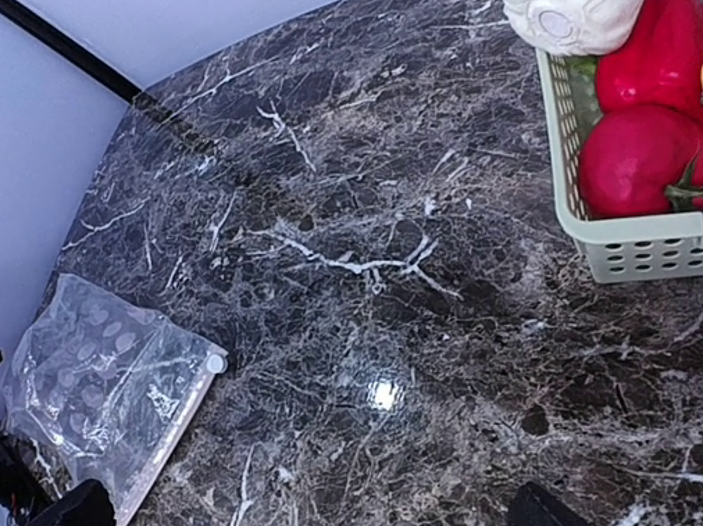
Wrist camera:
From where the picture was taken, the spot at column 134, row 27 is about 71.2 centimetres away.
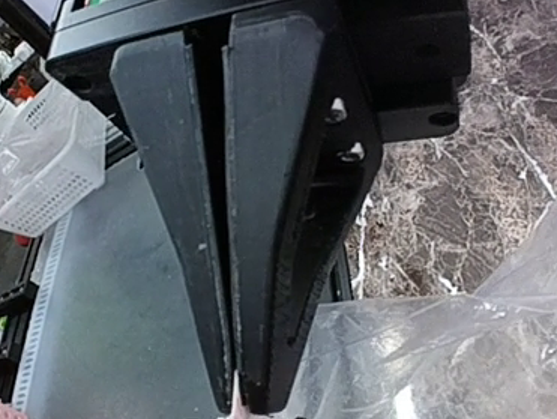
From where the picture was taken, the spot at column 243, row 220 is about 9.4 centimetres away.
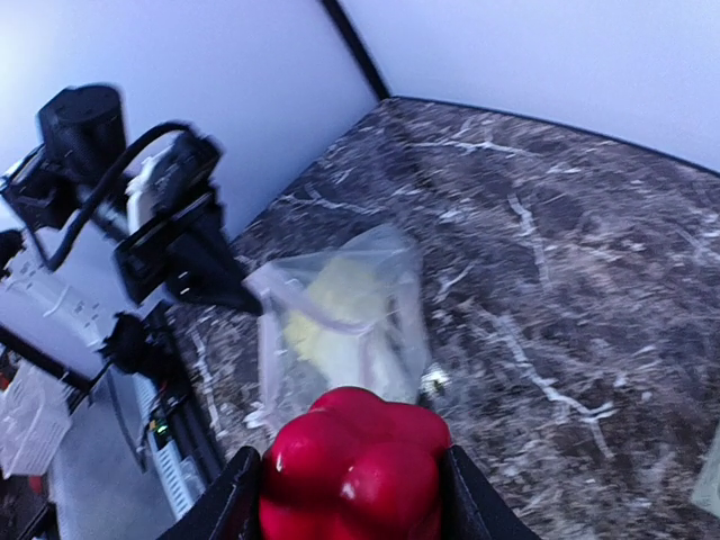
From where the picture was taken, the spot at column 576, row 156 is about 47.8 centimetres away.
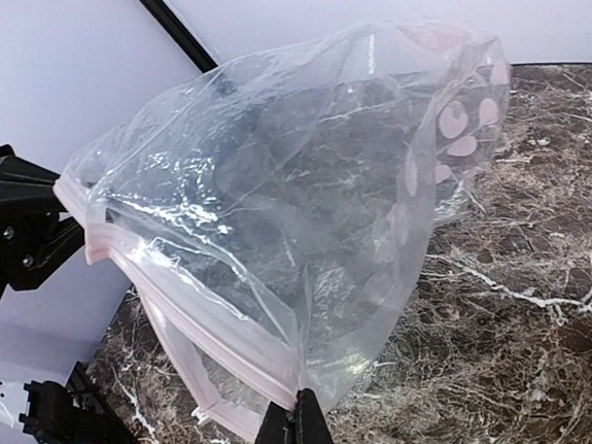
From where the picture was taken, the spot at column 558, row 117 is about 35.0 centimetres away.
